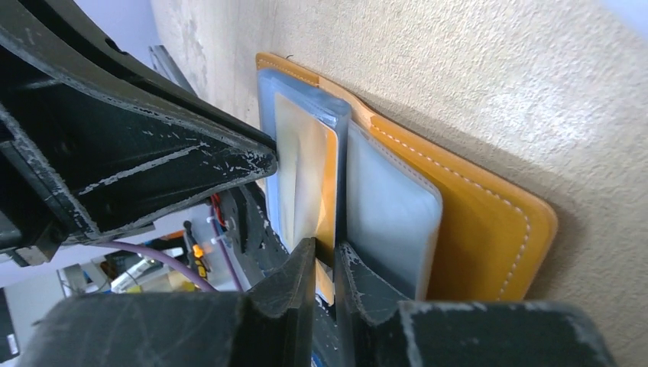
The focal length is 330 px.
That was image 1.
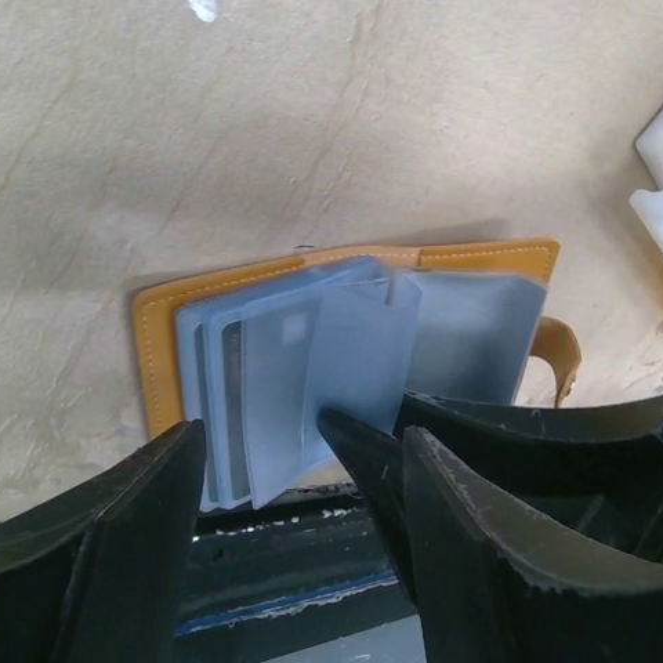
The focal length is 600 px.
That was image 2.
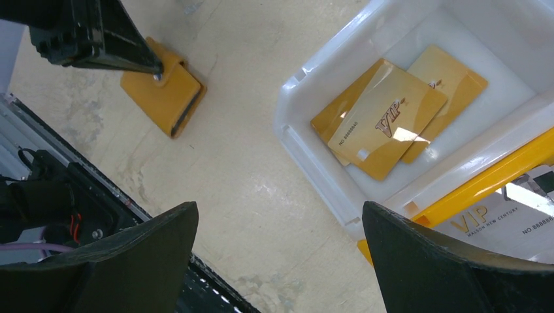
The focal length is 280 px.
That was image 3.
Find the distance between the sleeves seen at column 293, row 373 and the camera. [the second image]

It's roughly 213 millimeters from the lens.

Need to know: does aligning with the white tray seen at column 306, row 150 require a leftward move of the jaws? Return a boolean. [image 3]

False

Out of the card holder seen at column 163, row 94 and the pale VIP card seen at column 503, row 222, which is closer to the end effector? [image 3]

Go with the pale VIP card.

